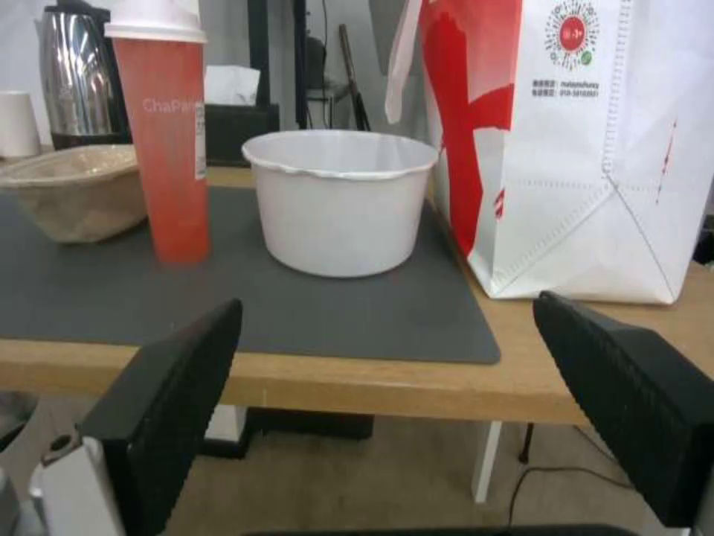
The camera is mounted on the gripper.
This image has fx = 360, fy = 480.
Q: Okay, the spot at (491, 498) versus the spot at (361, 205): which one's closer to the camera?
A: The spot at (361, 205)
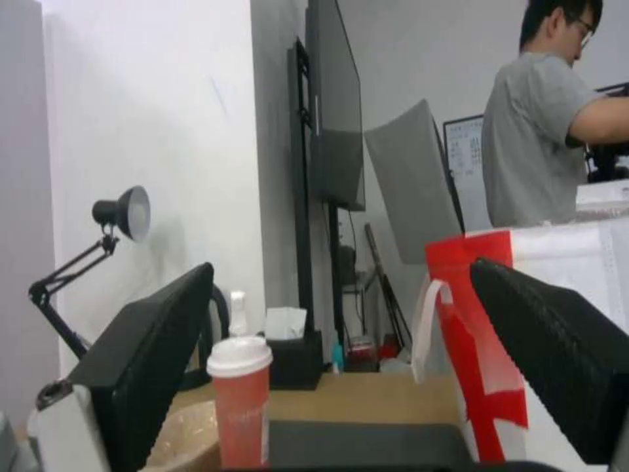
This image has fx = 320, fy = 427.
Q: Okay, the spot at (439, 31) versus the spot at (283, 378): which one's closer to the camera?
A: The spot at (283, 378)
